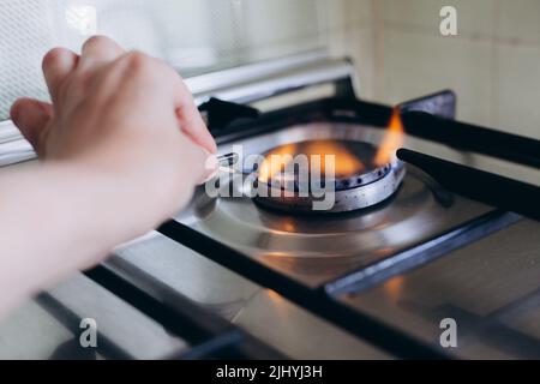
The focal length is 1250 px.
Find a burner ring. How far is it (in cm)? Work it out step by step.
Pixel: (343, 185)
Edge pixels: (255, 199), (405, 172)
Size in the image = √((405 − 255)² + (199 − 172)²) = 152 px
Real size ≈ 9.0 cm
Distance = focal length × real size / size in the image = 1250 × 9.0 / 152 = 74.0 cm
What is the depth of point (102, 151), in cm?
58.8
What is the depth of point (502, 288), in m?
0.669
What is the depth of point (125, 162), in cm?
58.6
